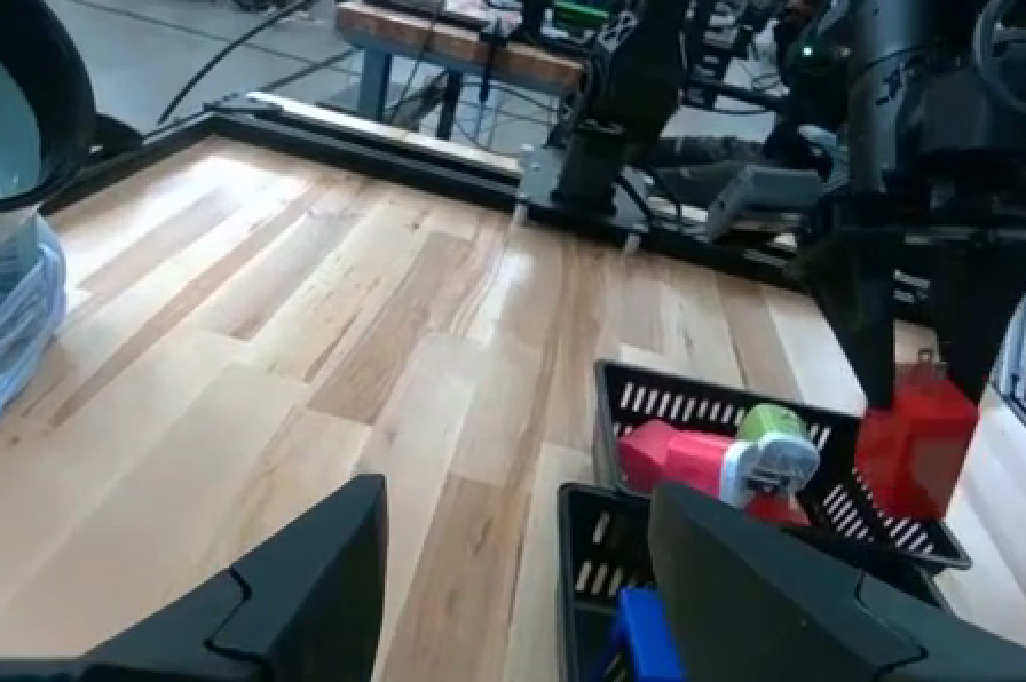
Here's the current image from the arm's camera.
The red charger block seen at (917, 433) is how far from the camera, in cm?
32.2 cm
